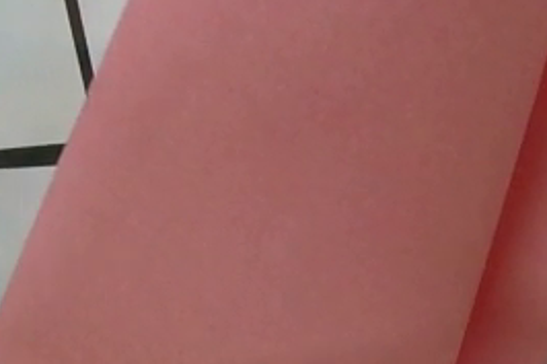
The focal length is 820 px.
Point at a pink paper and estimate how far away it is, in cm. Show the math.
Location: (227, 334)
Edge pixels: (69, 144), (480, 269)
Apparent size = √((480 - 69)² + (269 - 144)²) = 430 px
Physical size ≈ 4.4 cm
Distance from the camera = focal length × physical size / apparent size = 820 × 4.4 / 430 = 8.4 cm
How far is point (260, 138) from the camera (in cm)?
7.9
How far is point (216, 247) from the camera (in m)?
0.083
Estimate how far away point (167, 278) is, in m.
0.085
